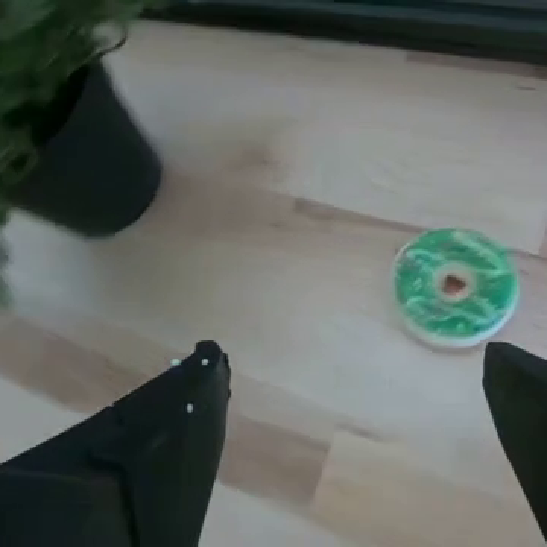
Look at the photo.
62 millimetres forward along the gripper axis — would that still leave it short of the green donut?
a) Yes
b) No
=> a) Yes
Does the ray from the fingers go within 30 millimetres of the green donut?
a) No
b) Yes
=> a) No
